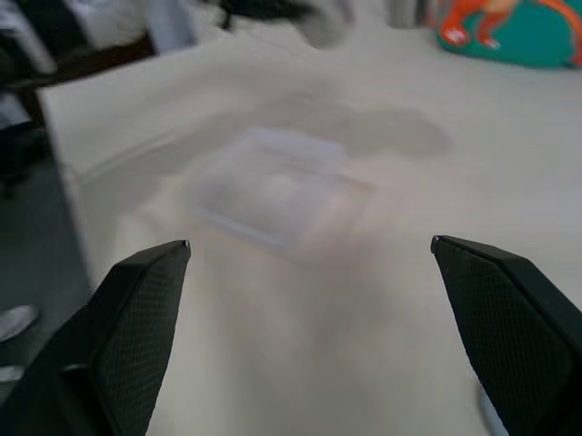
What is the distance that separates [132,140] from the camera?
44.6 centimetres

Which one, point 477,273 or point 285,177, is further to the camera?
point 285,177

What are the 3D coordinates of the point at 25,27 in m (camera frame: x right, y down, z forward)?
(-0.195, -0.142, 0.268)

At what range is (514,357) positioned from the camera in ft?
0.220

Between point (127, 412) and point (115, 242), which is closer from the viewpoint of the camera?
point (127, 412)

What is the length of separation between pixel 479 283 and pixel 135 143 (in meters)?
0.438

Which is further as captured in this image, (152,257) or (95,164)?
(95,164)

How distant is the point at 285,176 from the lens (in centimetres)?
35.8

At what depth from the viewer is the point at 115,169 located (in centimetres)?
40.2

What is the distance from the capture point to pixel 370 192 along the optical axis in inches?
13.05

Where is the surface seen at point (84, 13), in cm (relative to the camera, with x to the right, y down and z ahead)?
(-16.0, -16.3, 28.4)

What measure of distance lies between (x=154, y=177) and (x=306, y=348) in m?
0.251

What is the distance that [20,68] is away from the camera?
0.919 ft

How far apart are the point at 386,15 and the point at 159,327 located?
81.3 cm

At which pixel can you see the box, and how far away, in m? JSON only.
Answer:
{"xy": [273, 196], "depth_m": 0.337}

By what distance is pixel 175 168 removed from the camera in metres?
0.390

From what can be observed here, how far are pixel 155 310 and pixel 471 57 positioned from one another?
0.607 meters

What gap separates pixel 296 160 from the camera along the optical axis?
37.4 cm
